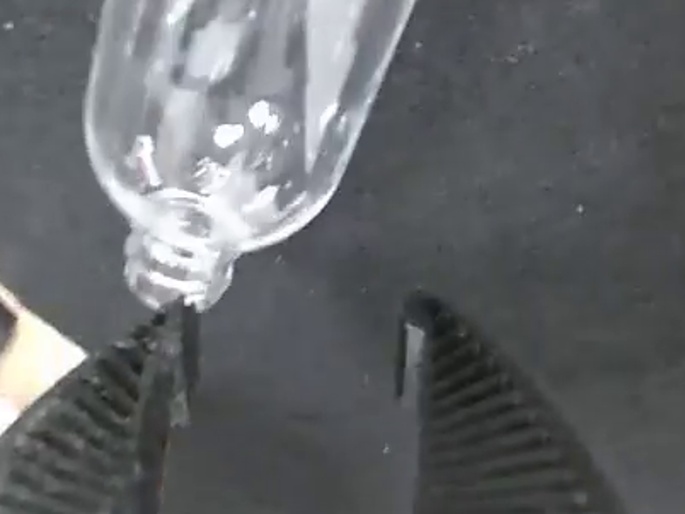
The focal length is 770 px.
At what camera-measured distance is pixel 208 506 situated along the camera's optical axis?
0.196 m

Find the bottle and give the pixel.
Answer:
(273,28)

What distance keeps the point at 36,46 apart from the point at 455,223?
85mm

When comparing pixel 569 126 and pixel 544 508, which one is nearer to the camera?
pixel 544 508

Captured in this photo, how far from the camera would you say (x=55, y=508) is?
88mm

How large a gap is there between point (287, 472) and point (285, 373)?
31 millimetres

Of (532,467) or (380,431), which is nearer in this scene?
(532,467)

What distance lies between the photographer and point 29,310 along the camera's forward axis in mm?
166

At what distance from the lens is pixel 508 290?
16.1cm

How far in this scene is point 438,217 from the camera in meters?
0.152

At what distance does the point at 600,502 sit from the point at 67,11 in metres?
0.112

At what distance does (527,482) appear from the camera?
3.70 inches

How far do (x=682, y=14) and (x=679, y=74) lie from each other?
0.010 m

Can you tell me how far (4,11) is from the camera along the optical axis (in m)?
0.132

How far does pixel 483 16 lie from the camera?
0.429 ft

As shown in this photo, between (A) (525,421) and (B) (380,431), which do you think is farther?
(B) (380,431)

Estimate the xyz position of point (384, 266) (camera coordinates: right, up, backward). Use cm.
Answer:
(0.8, -0.2, -15.8)

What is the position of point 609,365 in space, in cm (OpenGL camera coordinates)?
(5.5, -2.2, -17.1)
